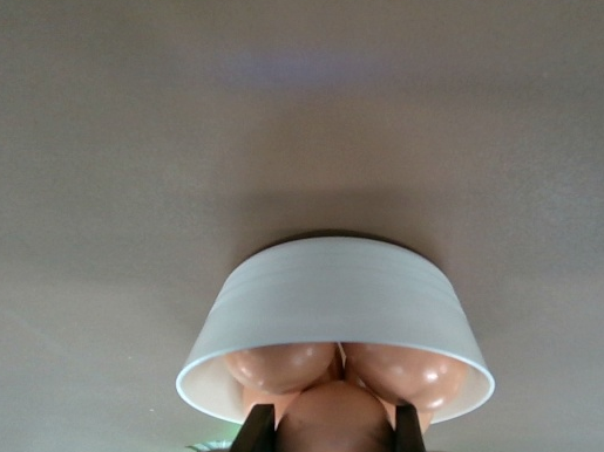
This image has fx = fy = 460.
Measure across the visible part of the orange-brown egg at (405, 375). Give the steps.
Real size ≈ 3.9 cm
Edges: (347, 361), (458, 389)
Size in the image = √((458 - 347)² + (389 - 361)²) = 114 px
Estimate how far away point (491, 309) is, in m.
0.209
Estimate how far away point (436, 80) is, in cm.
10.7
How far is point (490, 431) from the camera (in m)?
0.428
